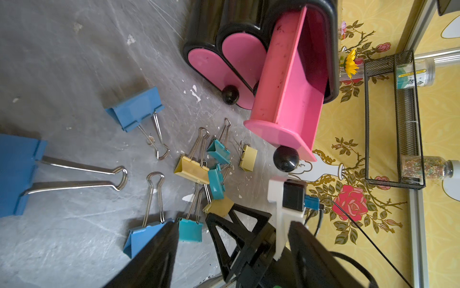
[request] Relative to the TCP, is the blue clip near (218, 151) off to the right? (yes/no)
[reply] No
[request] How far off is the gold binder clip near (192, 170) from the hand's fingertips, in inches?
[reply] 5.9 inches
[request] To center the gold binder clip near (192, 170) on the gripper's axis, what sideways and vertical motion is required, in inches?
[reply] Left by 2.2 inches, down by 2.2 inches
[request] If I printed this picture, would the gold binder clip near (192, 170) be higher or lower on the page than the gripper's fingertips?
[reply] Higher
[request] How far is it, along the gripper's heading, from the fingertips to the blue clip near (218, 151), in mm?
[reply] 176 millimeters
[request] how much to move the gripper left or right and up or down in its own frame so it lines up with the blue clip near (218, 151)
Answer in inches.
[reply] Left by 0.9 inches, down by 2.1 inches
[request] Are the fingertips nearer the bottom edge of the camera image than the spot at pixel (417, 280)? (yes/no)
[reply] No
